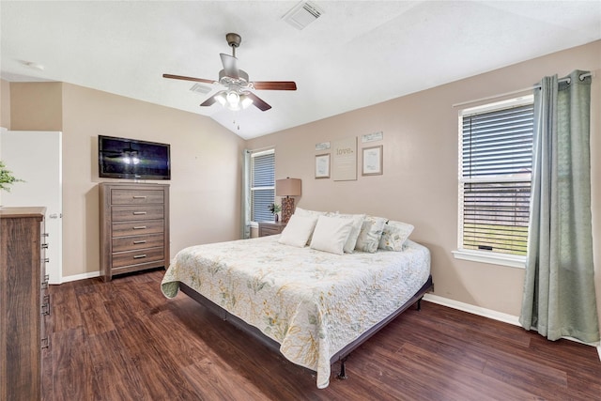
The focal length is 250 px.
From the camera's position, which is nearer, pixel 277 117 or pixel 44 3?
pixel 44 3

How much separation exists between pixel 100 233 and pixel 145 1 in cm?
316

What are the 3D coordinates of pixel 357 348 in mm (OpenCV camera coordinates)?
(458, 1197, 2055)

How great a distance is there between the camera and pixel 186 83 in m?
3.70

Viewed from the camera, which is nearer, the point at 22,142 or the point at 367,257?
the point at 367,257

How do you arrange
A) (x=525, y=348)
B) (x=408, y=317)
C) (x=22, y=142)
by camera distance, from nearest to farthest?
(x=525, y=348) → (x=408, y=317) → (x=22, y=142)

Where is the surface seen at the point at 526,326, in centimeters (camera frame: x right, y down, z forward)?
(202, 112, 228)

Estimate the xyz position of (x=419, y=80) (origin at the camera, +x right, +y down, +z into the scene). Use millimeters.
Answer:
(1352, -1368, 2898)

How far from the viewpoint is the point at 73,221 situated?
3604 millimetres

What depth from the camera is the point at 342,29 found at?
2418 mm

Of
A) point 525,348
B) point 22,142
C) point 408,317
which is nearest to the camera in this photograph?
point 525,348

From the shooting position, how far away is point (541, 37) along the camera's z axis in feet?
7.09

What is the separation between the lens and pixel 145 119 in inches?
165

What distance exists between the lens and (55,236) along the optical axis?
3346mm

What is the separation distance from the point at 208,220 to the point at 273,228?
1536 millimetres

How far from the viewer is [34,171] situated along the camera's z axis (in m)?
3.26

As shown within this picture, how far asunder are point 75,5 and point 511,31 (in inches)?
152

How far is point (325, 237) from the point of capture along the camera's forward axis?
107 inches

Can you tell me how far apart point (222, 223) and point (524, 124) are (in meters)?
4.83

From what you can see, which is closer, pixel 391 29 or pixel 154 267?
pixel 391 29

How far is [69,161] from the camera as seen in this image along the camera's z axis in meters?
3.55

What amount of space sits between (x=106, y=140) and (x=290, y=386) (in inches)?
161

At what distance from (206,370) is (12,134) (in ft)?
12.5
